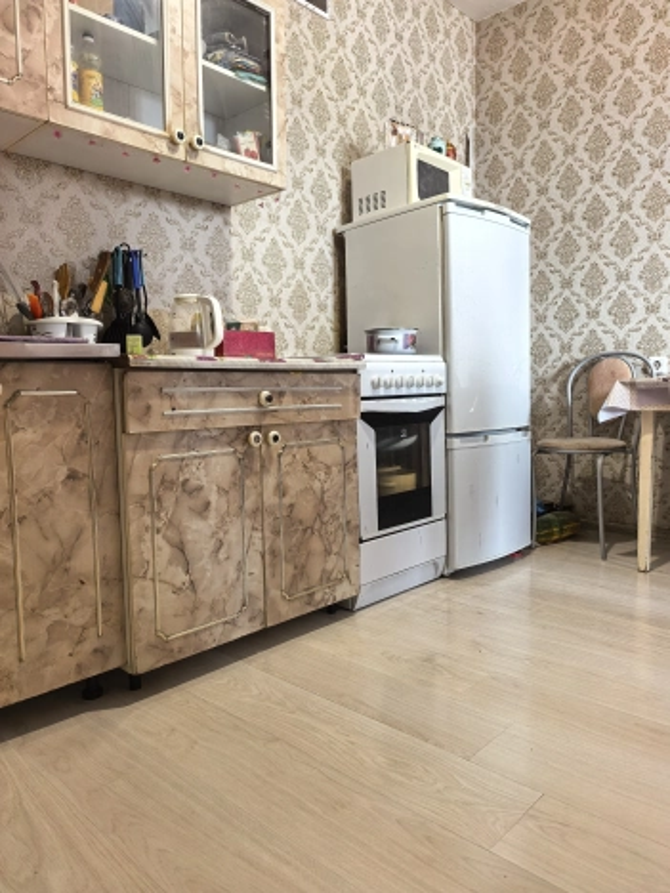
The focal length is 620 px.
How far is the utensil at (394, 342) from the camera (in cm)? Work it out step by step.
Endpoints: (365, 340), (417, 340)
Actual span: about 20.1 cm
Apparent span = 417 - 365 = 52 px
Distance from the camera = focal length * actual span / apparent span = 620 * 20.1 / 52 = 239.7 cm
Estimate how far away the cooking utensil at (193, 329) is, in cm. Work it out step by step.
Endpoints: (197, 294), (197, 356)
Actual span: about 19.2 cm
Apparent span = 356 - 294 = 62 px
Distance from the camera = focal length * actual span / apparent span = 620 * 19.2 / 62 = 192.0 cm
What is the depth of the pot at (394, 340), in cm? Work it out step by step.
Endpoints: (365, 340), (417, 340)
Actual span: about 20.0 cm
Apparent span = 417 - 365 = 52 px
Distance from the camera = focal length * actual span / apparent span = 620 * 20.0 / 52 = 238.5 cm
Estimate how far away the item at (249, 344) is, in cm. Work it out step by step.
Endpoints: (217, 348), (275, 350)
Actual span: about 18.4 cm
Apparent span = sqrt((275 - 217)^2 + (350 - 348)^2) = 58 px
Distance from the camera = focal length * actual span / apparent span = 620 * 18.4 / 58 = 196.7 cm
